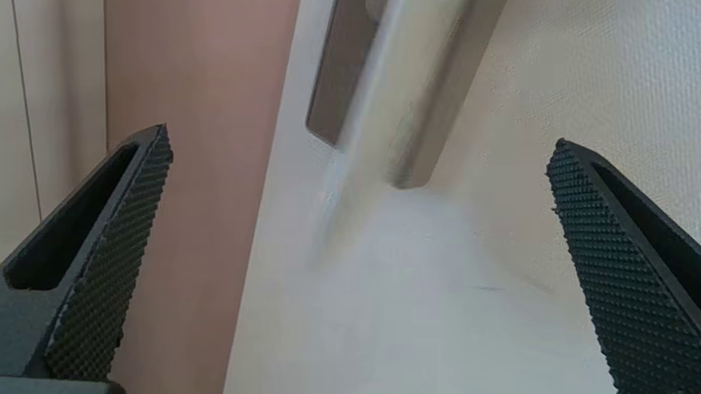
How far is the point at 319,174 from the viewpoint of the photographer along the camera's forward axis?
0.306 meters

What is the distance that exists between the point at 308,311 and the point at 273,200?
0.082 m

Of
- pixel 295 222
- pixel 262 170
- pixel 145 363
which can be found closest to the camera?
pixel 295 222

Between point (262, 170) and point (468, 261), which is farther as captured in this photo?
point (262, 170)

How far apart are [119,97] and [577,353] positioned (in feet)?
1.794

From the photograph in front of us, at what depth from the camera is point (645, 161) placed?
0.632 ft

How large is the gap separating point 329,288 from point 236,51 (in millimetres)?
209

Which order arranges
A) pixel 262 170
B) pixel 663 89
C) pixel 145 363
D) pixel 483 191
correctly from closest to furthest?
pixel 663 89 < pixel 483 191 < pixel 262 170 < pixel 145 363

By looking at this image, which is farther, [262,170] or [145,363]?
[145,363]

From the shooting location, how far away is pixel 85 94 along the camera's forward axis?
57.4 cm

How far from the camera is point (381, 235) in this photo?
0.290 m

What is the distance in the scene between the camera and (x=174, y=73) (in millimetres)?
485

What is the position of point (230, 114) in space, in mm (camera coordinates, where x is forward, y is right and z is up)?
(444, -106, 72)

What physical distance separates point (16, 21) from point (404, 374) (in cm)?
43.6

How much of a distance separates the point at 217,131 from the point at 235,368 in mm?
219

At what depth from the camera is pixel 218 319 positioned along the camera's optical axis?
1.912ft

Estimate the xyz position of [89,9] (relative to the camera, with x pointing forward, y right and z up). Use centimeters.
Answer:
(52.5, -28.2, 20.3)

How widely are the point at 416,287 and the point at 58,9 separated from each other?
444 mm

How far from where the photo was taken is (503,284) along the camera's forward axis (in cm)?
25.1

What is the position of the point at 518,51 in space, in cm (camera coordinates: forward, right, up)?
(20.7, 6.6, 5.8)

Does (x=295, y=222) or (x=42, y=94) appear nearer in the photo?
(x=295, y=222)

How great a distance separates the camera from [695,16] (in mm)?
167

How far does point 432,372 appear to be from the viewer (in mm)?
305
